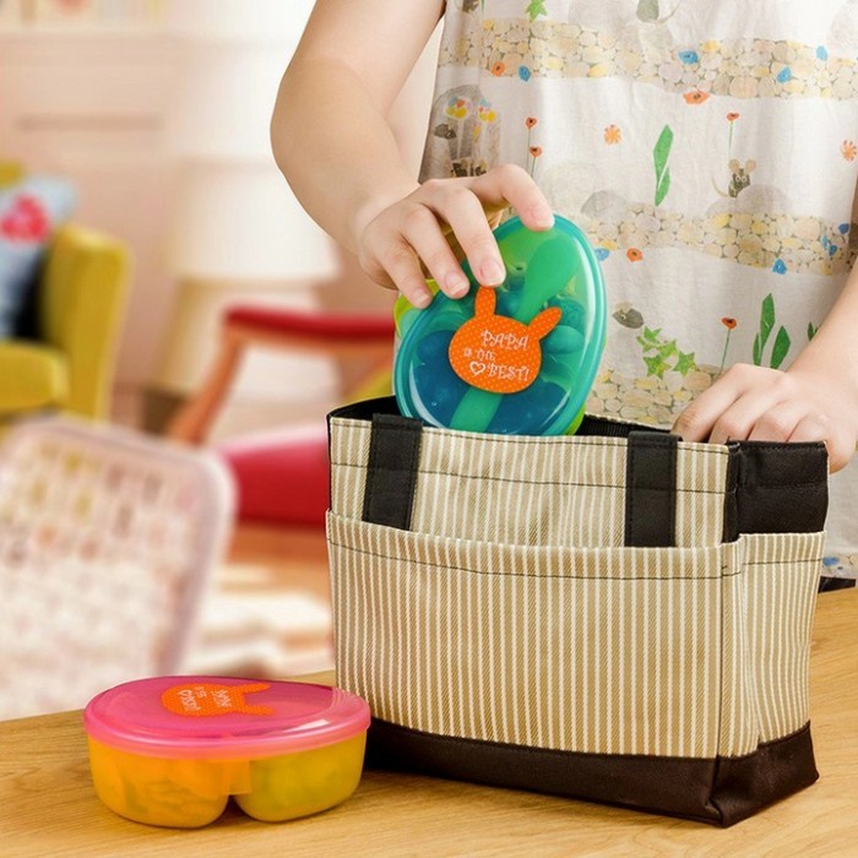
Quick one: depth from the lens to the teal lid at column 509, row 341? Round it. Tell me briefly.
Somewhere near 116 centimeters.
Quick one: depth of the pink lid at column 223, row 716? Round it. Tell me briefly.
Somewhere near 111 centimeters.
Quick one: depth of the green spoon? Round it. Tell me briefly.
Somewhere near 116 centimeters.
